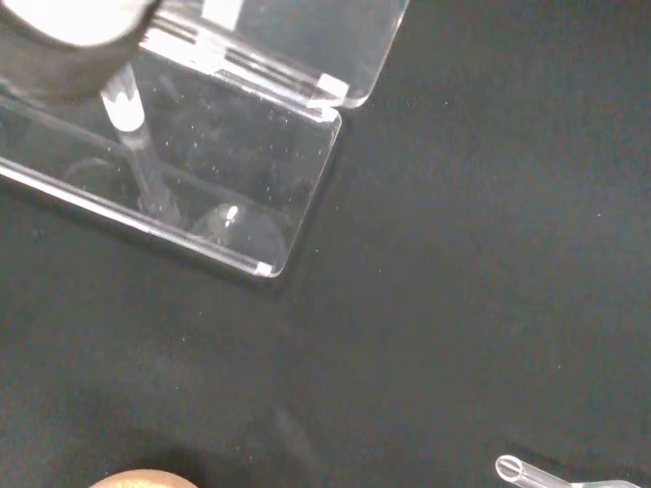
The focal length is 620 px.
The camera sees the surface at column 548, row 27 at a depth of 14.5 inches.
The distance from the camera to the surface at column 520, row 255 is 13.1 inches.
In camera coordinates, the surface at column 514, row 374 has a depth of 12.5 inches.
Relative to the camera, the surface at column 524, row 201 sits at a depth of 13.4 inches.
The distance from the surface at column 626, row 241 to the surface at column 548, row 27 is 5.2 inches.
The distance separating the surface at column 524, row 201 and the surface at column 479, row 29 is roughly 4.1 inches.
